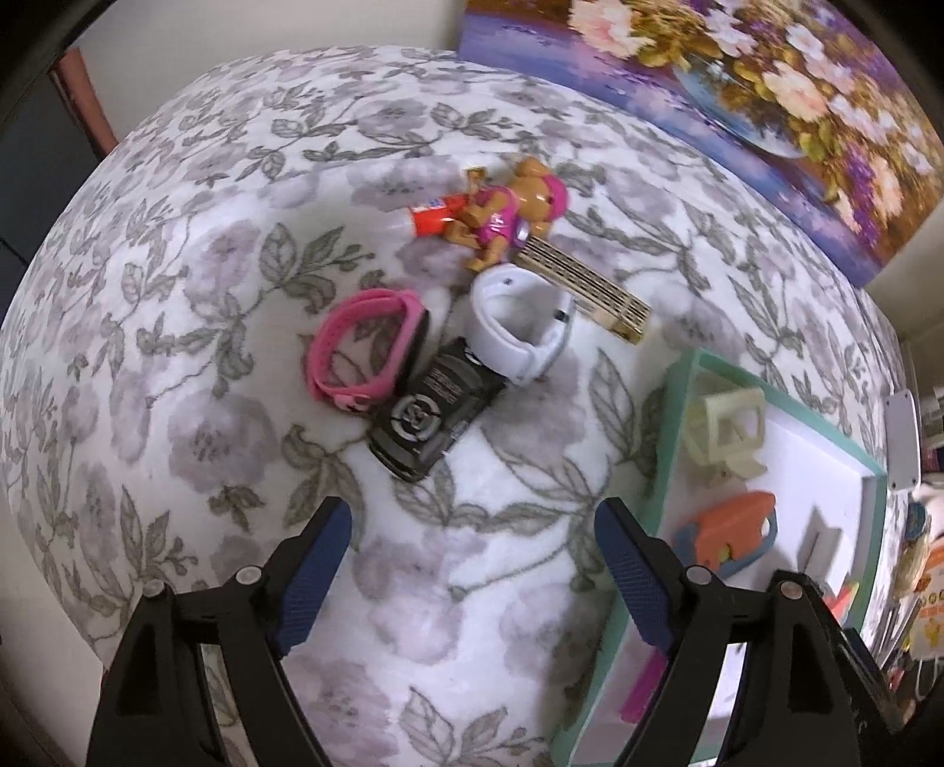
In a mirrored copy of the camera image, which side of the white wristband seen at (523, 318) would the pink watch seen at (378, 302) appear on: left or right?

Right

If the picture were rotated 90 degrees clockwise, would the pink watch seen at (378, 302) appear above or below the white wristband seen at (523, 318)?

Above

